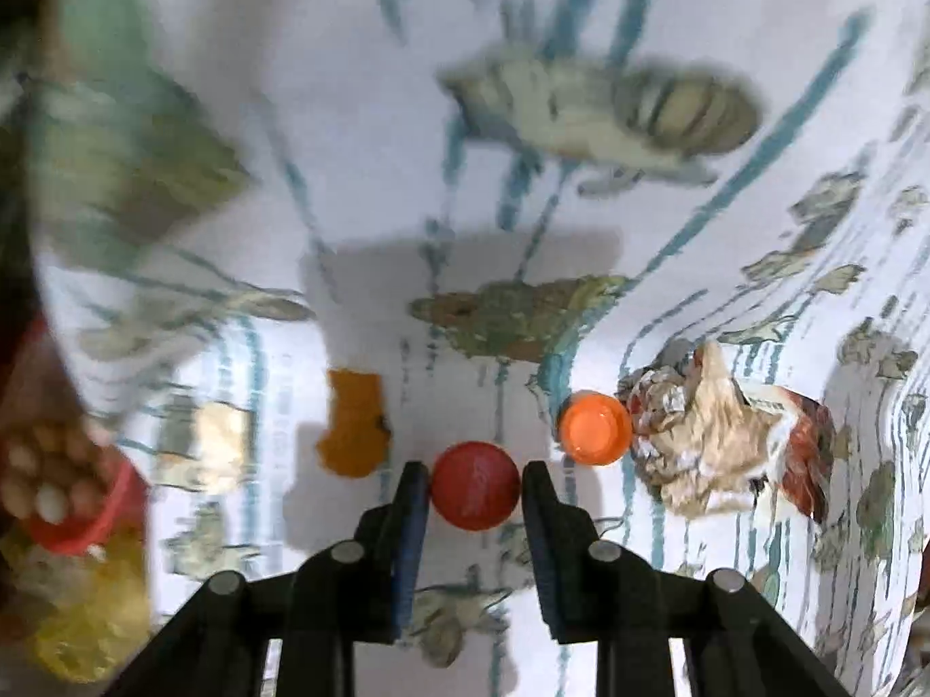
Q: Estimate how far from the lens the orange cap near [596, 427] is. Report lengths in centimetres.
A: 15.9 cm
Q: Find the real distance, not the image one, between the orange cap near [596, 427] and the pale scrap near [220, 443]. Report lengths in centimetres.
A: 15.8 cm
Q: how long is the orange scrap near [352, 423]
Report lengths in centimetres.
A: 4.4 cm
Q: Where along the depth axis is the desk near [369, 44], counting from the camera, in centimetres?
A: 4.3 cm
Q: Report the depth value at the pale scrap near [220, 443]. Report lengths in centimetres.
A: 15.4 cm
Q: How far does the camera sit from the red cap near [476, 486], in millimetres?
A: 119 mm
